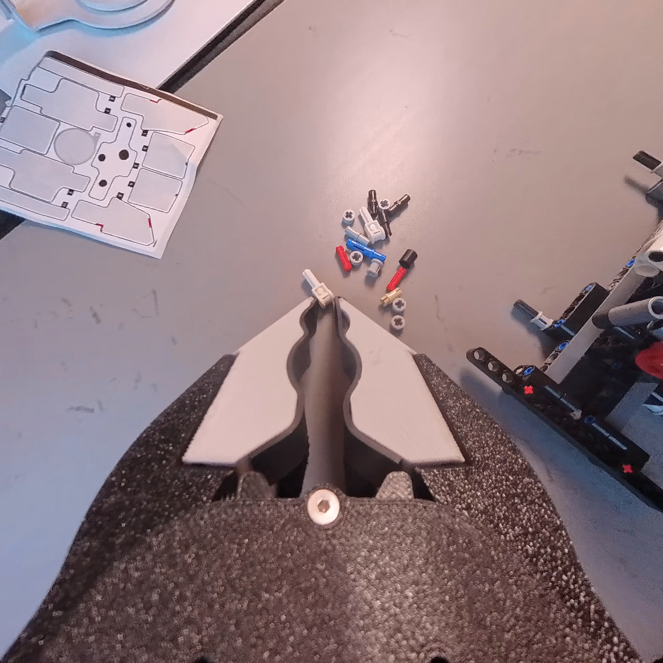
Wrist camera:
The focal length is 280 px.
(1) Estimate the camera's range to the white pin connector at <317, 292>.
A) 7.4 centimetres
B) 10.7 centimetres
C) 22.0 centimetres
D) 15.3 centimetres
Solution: D
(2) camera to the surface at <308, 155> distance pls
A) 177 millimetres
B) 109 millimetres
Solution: A
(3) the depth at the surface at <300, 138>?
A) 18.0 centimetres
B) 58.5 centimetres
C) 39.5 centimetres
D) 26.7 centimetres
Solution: A
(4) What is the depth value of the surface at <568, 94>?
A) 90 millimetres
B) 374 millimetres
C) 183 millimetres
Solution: C
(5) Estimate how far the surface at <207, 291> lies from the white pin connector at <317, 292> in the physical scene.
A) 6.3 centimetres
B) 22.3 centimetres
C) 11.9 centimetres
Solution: A
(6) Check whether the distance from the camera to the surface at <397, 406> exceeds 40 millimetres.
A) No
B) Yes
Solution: B
